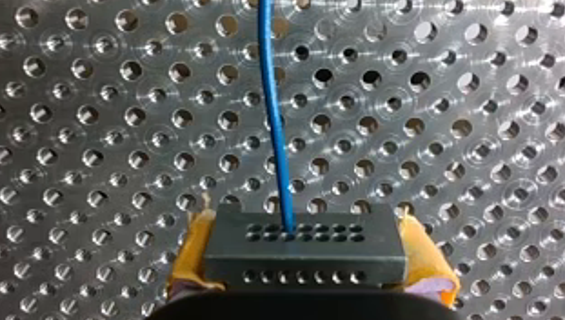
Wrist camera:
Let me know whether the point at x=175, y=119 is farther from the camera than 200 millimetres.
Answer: Yes
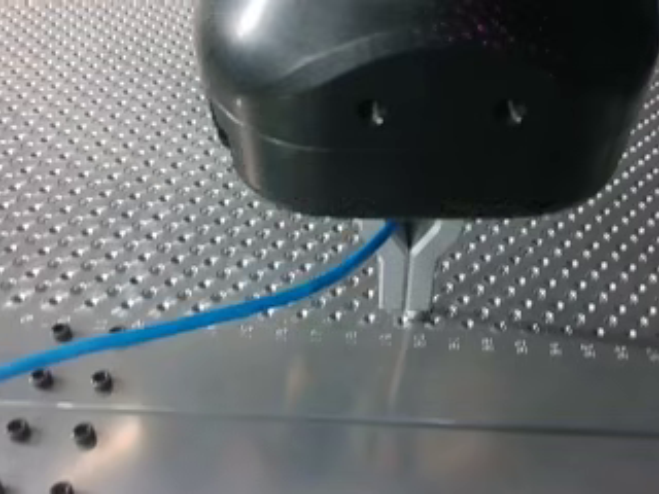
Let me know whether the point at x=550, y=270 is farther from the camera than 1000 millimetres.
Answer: No
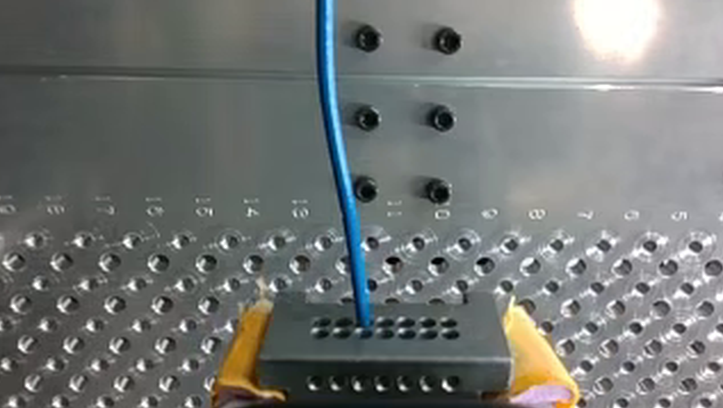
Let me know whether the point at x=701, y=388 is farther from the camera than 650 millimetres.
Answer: No
